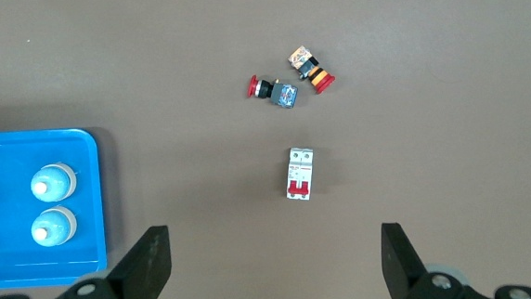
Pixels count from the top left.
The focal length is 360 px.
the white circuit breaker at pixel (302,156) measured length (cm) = 7.6
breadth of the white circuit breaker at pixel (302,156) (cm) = 3.5
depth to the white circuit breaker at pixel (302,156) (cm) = 56.4
